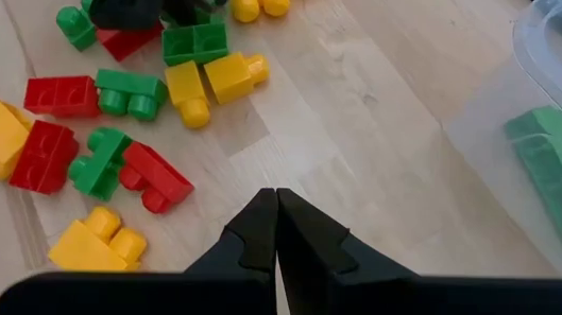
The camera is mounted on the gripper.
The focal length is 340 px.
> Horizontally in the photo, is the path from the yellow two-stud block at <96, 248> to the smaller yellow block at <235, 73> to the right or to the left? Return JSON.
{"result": "right"}
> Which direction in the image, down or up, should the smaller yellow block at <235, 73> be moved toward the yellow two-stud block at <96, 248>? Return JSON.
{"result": "down"}
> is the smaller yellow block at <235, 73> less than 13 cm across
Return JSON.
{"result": true}
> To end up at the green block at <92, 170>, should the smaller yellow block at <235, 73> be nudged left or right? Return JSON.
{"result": "left"}
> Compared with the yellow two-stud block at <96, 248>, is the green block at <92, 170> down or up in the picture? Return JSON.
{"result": "up"}
